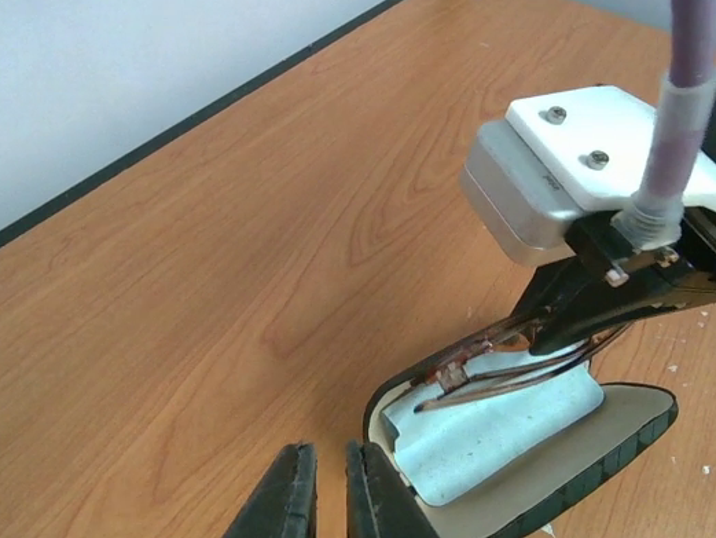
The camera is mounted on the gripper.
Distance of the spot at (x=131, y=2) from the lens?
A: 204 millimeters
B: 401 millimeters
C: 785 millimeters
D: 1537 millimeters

B

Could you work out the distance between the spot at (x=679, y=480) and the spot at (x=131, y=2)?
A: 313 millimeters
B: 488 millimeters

B

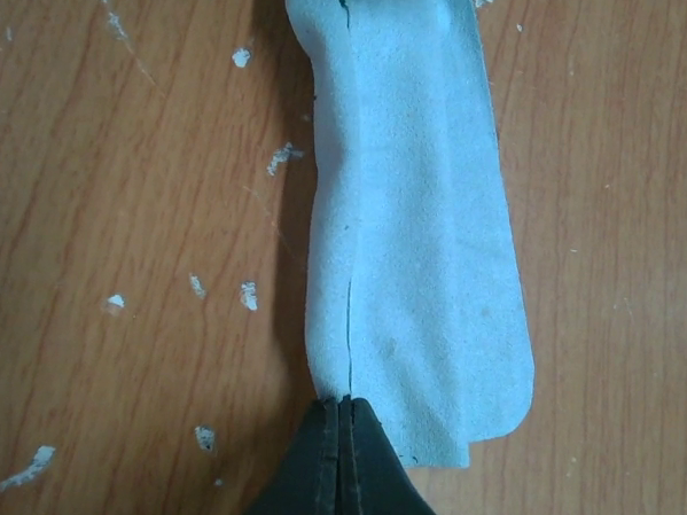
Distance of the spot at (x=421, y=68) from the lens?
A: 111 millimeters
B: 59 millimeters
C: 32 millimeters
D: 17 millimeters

A

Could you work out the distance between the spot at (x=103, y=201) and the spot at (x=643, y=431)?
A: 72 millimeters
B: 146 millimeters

B

